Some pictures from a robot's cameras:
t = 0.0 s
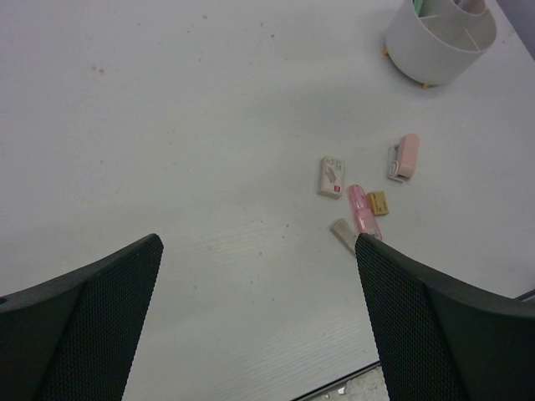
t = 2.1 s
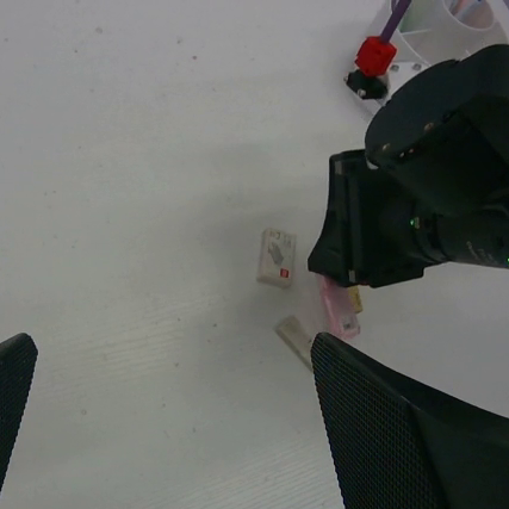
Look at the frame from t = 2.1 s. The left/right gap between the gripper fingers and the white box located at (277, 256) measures 8.9cm to the right.
